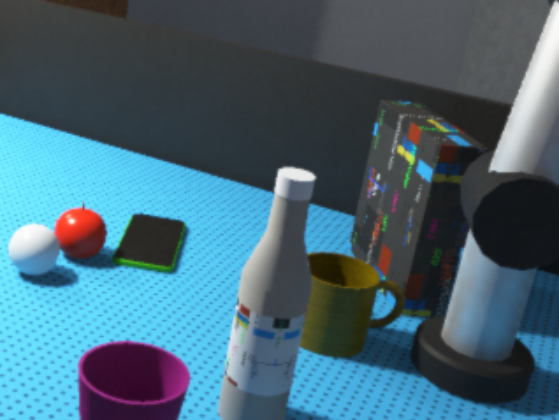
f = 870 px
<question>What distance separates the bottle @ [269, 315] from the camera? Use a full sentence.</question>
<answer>In camera coordinates, the bottle @ [269, 315] has a depth of 72.4 centimeters.</answer>
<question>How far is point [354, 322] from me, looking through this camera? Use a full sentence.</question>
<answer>Relative to the camera, point [354, 322] sits at a depth of 90.7 centimeters.</answer>
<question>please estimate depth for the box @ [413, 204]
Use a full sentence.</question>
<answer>The box @ [413, 204] is at a depth of 101.4 centimeters.</answer>
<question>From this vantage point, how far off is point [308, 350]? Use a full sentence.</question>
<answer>In this image, the depth of point [308, 350] is roughly 91.8 centimeters.</answer>
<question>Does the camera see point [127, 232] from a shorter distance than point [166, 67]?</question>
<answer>yes</answer>
